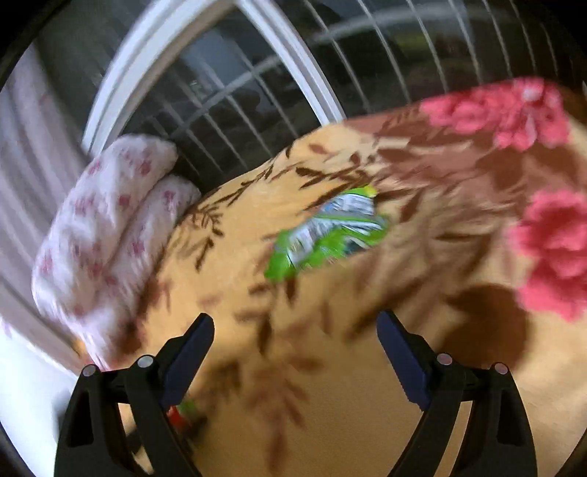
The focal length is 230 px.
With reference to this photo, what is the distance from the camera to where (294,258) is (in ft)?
0.72

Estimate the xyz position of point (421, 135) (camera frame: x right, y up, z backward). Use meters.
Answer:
(0.204, 0.192, -0.288)

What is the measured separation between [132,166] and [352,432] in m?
0.64

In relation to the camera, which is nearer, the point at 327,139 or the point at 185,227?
the point at 327,139

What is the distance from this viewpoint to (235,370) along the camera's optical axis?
0.21 metres

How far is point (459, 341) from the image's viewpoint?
13.2 cm

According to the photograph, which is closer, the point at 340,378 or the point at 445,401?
the point at 445,401

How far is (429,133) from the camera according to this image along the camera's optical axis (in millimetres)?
282

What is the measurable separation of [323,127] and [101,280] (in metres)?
0.57

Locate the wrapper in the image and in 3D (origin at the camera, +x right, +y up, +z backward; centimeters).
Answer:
(327, 235), at (3.1, 1.9, -22.0)

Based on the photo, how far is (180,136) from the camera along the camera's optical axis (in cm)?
64.8

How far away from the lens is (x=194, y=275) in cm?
35.4

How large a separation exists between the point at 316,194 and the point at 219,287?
0.20m

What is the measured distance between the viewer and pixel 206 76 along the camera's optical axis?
0.46m

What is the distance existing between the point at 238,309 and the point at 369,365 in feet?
0.54

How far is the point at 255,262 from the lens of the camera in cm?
30.1

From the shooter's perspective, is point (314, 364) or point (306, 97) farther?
point (306, 97)

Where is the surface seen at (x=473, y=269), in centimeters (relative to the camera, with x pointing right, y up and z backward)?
(15.6, -1.3, -15.3)
